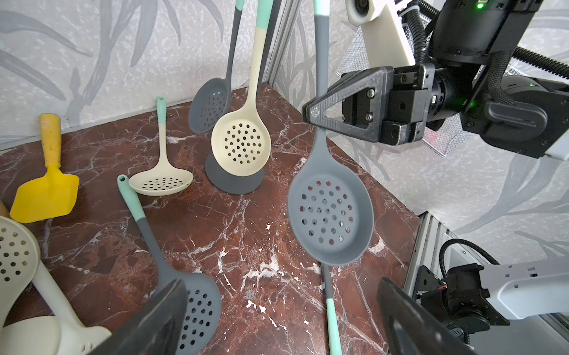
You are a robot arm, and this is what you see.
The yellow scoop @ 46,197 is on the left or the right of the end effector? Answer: Left
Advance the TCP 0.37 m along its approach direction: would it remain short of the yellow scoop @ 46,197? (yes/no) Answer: No
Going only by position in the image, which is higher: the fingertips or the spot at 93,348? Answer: The fingertips
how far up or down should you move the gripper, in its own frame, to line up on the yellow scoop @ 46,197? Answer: 0.078 m down
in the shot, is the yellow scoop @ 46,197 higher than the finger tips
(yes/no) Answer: Yes
